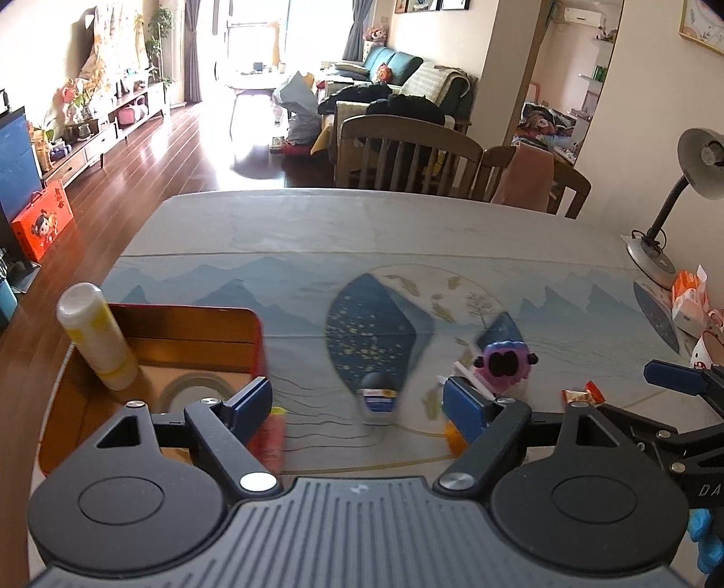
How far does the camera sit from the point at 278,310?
384 mm

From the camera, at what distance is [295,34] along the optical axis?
3.477 m

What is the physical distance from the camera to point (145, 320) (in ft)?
0.968

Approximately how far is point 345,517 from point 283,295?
0.362 metres

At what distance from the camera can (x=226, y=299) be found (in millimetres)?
383

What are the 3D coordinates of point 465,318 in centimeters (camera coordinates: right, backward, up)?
(13.6, -41.3, -2.1)

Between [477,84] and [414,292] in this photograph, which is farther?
[477,84]

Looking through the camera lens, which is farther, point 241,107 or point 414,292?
point 241,107

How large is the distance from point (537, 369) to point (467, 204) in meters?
0.382

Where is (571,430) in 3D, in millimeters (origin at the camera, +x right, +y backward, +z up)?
(56, -72, -34)

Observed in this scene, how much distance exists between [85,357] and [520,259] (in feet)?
1.991

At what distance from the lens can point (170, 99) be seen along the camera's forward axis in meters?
3.350

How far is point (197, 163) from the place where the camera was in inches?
90.93

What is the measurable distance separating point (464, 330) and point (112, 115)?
3672 mm

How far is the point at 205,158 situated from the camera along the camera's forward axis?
239.3cm

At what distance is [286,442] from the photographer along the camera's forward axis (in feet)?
0.907

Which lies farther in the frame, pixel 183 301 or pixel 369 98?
pixel 369 98

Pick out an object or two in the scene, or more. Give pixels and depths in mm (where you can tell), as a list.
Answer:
- pink-red stick (271, 432): 267 mm
- tall white-capped yellow bottle (97, 337): 219 mm
- pale lid (197, 391)
- blue mountain-print tablecloth (362, 235): 505 mm
- blue label (378, 398): 302 mm
